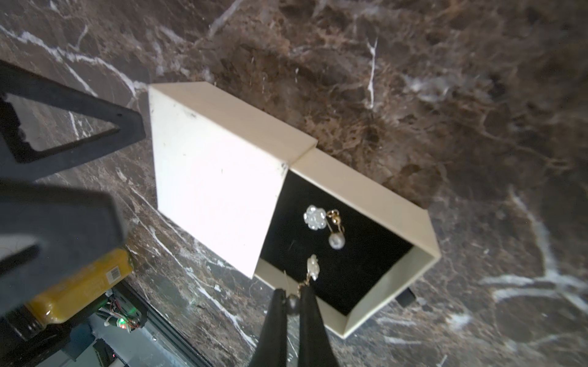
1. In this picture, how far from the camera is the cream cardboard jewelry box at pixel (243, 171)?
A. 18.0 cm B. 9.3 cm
B. 9.3 cm
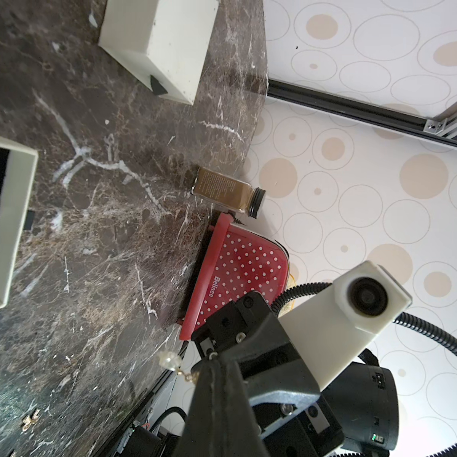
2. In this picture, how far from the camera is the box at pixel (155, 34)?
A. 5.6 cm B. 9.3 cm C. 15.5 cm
C. 15.5 cm
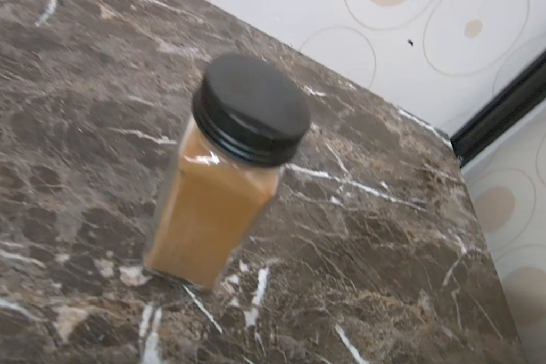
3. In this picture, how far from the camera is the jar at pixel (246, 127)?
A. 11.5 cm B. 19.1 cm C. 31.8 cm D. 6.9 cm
A. 11.5 cm
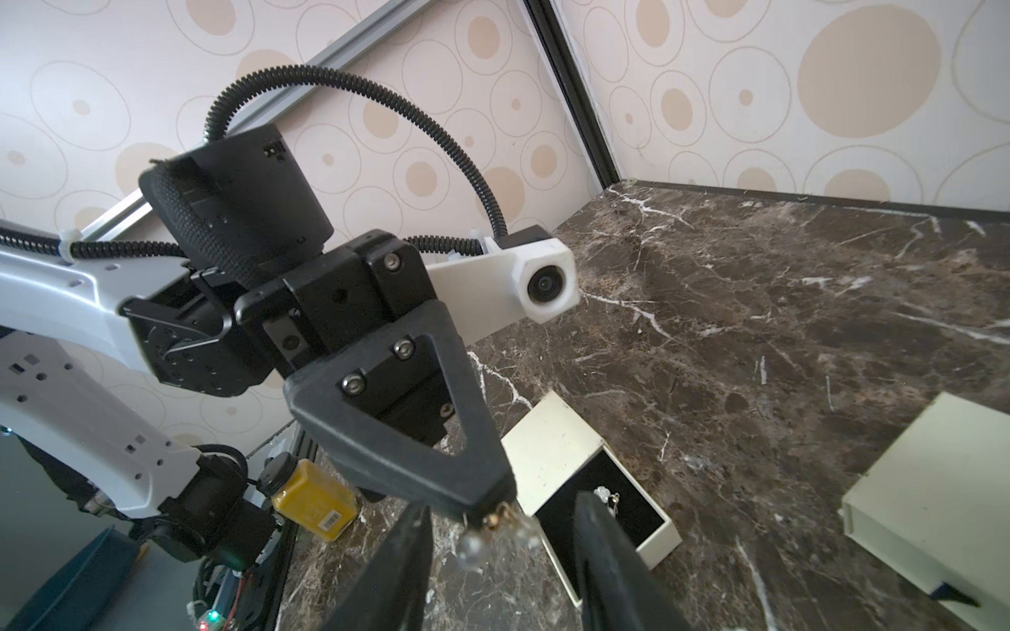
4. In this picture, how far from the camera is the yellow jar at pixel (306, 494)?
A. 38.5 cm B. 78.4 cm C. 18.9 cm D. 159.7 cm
A. 38.5 cm
